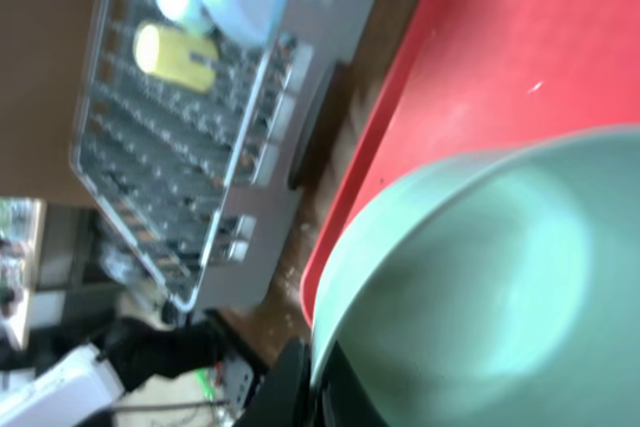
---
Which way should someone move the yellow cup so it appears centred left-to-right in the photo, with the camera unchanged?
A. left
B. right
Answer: B.
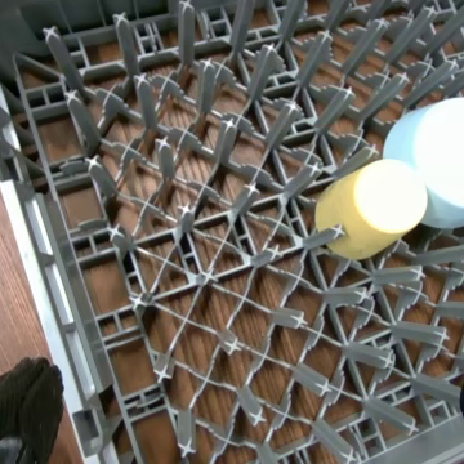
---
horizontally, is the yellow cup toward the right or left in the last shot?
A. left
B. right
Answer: B.
